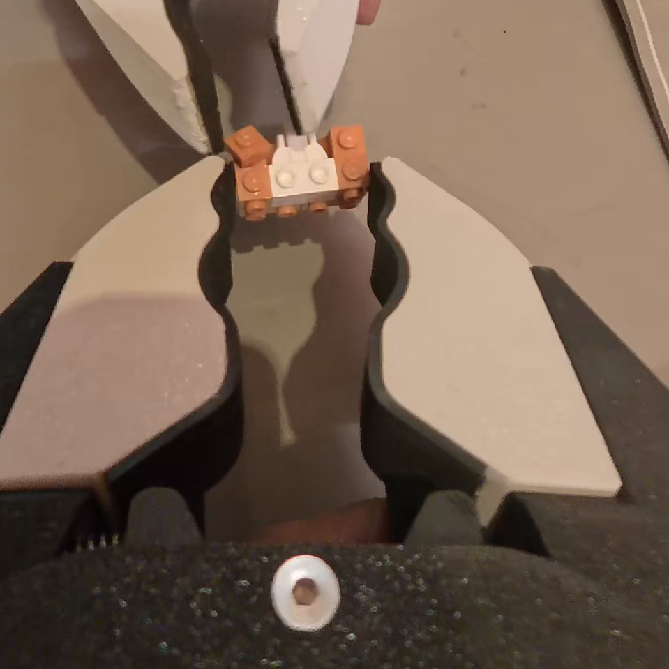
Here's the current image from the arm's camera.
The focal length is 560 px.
The depth of the spot at <386, 100> is 19.2 cm.
The camera sees the single small square plate at <245, 144> at a depth of 12.3 cm.
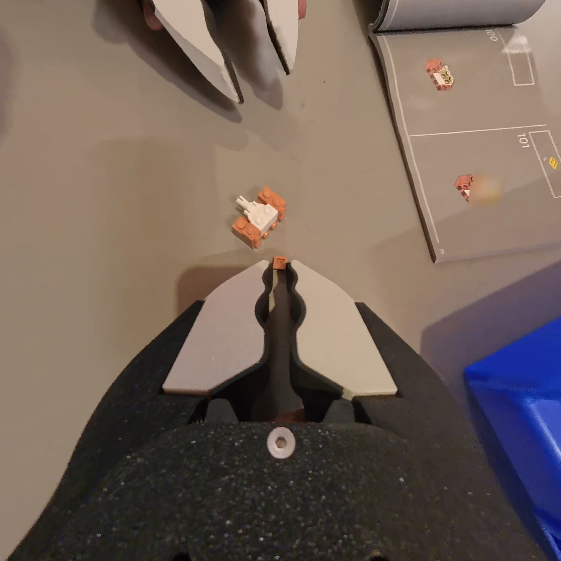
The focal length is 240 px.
The depth of the spot at <340, 3> is 19.4 cm.
The camera sees the spot at <458, 317> at a depth of 15.0 cm.
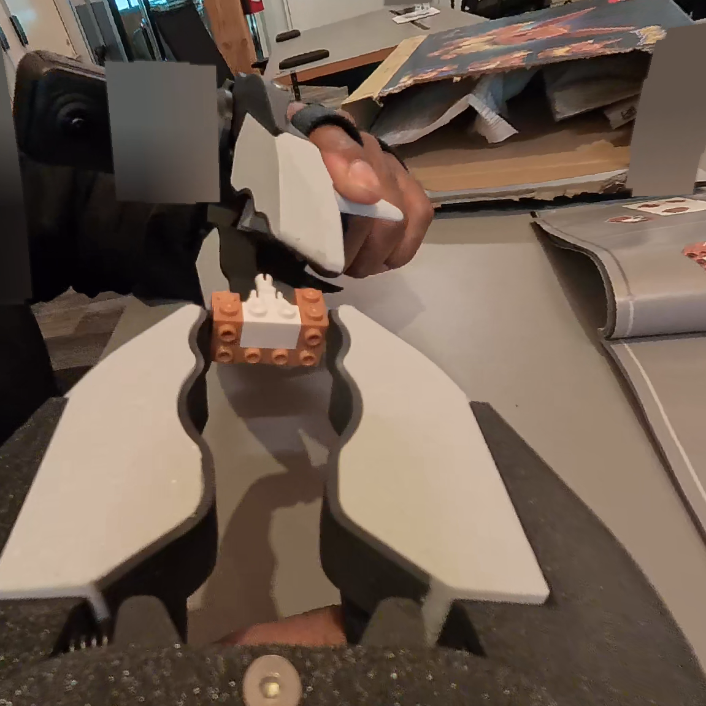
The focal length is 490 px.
The depth of the grey table at <478, 332> is 28.8 cm.
The camera sees the small brown brick assembly at <277, 354> at a depth of 13.7 cm.
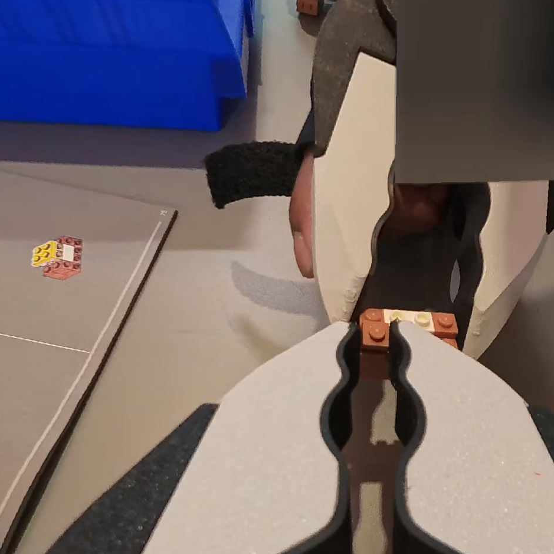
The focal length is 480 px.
The depth of the spot at <408, 534> is 6.2 cm.
The camera sees the small brown brick at <375, 340> at a depth of 13.6 cm.
